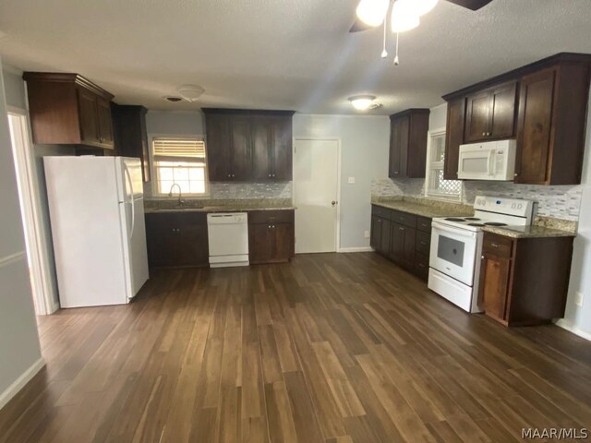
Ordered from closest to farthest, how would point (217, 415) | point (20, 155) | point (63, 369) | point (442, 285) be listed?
point (217, 415), point (63, 369), point (20, 155), point (442, 285)

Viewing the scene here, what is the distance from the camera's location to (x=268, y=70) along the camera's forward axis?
2.94 m

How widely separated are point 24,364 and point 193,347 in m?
1.13

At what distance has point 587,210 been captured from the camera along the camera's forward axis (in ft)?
9.02

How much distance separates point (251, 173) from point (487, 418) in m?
4.11

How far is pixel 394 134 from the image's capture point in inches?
211

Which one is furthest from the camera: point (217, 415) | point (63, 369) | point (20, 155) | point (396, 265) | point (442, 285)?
point (396, 265)

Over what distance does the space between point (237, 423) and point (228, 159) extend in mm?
3807

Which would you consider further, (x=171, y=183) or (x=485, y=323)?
(x=171, y=183)

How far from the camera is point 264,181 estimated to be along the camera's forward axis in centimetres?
520

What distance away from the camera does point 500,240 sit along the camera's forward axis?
9.80ft

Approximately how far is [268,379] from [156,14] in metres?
2.47

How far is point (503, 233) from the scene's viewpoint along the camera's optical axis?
2.93 meters

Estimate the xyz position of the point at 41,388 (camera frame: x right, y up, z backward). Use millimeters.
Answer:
(-1724, -1130, -2146)

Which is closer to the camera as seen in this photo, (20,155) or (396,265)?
(20,155)

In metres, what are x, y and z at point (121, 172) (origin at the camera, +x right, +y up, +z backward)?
(-1.83, 0.52, -3.33)

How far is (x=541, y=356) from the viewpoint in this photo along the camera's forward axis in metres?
2.50

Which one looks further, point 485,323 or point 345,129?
point 345,129

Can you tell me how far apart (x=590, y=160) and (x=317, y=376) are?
115 inches

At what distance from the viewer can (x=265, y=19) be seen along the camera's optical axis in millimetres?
1951

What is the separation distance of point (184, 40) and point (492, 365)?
10.8ft

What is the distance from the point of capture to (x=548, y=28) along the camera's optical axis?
2098 mm

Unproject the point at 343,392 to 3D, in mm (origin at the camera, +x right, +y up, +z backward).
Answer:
(322, -1138, -2104)
